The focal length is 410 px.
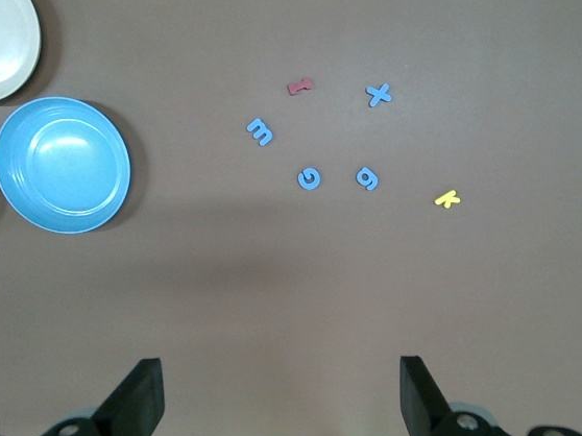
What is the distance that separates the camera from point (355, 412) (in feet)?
2.21

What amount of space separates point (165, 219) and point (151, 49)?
24.7 cm

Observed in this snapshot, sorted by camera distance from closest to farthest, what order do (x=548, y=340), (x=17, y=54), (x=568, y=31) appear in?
1. (x=568, y=31)
2. (x=17, y=54)
3. (x=548, y=340)

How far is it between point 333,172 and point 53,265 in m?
0.46

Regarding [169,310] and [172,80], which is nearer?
[172,80]

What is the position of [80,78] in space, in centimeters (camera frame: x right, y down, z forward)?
(-30.4, -20.2, 59.3)

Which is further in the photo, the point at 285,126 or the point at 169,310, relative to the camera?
the point at 169,310

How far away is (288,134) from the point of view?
1.945ft

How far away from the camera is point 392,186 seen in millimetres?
599

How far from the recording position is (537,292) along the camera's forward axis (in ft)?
2.03

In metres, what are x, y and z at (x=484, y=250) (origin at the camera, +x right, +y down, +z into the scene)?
(0.300, 0.051, 0.611)

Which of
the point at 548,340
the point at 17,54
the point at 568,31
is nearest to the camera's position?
the point at 568,31

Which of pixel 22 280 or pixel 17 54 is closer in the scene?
pixel 17 54

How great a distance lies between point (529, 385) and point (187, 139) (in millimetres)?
679

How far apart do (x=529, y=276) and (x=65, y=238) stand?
0.73 meters

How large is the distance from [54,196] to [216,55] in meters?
0.32

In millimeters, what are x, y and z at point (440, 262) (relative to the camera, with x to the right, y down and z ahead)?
(233, 69, 617)

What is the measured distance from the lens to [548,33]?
546 mm

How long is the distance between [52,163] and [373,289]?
52.2 centimetres

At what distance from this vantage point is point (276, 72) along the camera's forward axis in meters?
0.58

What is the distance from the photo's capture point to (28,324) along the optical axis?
67.4cm

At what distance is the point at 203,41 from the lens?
57.4cm

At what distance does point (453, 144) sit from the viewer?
1.910 feet
